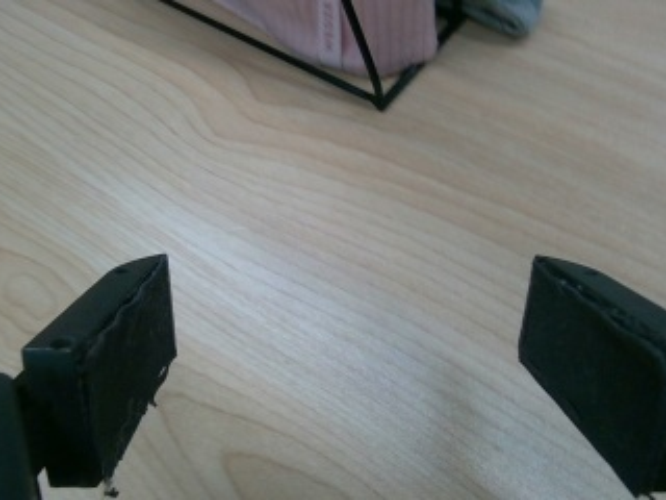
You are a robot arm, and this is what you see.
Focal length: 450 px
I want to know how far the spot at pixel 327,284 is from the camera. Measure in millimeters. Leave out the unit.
157

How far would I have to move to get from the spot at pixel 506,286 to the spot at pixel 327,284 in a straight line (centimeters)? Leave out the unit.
6.0

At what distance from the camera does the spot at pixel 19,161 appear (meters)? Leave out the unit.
0.187

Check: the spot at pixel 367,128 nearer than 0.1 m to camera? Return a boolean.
False

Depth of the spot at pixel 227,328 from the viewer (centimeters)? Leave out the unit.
15.1

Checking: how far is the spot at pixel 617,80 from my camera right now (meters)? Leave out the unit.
0.193

